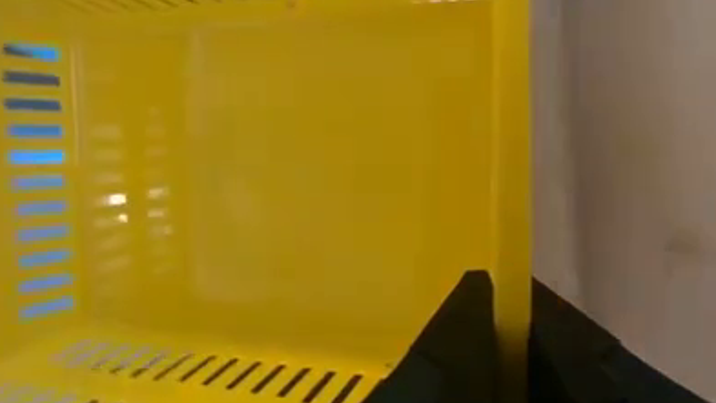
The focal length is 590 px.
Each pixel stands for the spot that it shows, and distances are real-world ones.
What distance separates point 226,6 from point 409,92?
0.235 ft

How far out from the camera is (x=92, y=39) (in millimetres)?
247

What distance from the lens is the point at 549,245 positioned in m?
0.209

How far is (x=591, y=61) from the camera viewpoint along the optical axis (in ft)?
0.736

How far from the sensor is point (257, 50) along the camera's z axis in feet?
0.753

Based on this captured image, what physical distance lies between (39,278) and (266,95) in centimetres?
10.9

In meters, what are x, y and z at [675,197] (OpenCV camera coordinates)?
(0.122, -0.001, 0.213)

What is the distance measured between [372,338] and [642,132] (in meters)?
0.129

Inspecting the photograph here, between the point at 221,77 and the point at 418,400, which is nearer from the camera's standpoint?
the point at 418,400

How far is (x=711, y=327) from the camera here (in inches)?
8.31

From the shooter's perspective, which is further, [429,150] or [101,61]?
[101,61]

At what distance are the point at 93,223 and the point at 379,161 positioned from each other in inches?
4.77

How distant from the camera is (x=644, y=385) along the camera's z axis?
0.199 feet

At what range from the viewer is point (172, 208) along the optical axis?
250 millimetres

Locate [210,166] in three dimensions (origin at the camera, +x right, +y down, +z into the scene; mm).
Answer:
(-57, -14, 243)

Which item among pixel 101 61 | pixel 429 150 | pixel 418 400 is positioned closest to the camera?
pixel 418 400

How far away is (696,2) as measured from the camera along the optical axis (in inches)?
7.97

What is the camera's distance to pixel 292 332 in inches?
8.94

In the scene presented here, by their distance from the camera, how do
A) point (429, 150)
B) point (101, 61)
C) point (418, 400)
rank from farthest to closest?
point (101, 61) > point (429, 150) > point (418, 400)

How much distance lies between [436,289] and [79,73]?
163 millimetres

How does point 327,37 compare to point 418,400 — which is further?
point 327,37

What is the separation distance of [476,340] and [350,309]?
145 millimetres

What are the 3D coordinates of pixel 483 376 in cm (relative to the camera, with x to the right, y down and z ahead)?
(1.4, 2.0, 6.5)
